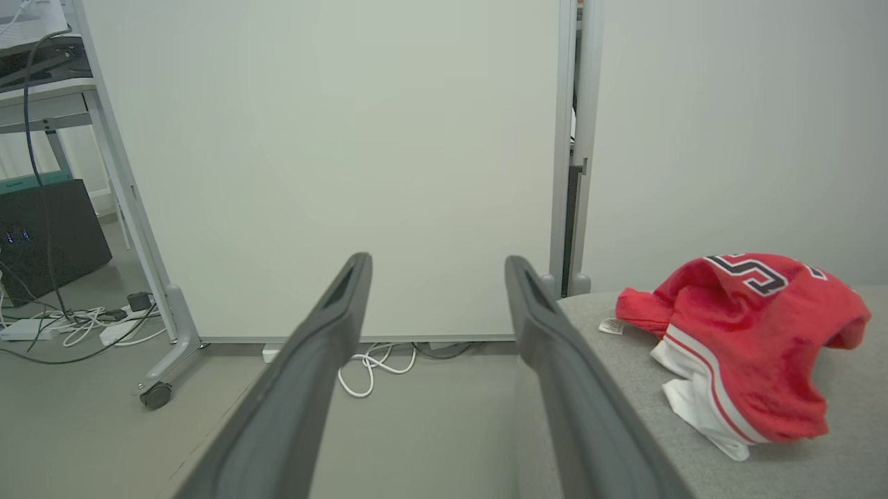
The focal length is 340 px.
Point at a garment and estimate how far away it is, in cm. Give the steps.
Pixel: (756, 339)
Opposite edges: (717, 255), (796, 439)
Span in the image = sqrt((796 - 717)^2 + (439 - 255)^2) = 200 px
True span ≈ 15.2 cm
Distance from the camera = focal length * true span / span in the image = 340 * 15.2 / 200 = 25.8 cm
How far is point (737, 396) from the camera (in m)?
0.225
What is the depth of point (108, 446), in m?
0.697
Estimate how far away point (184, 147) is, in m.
0.747
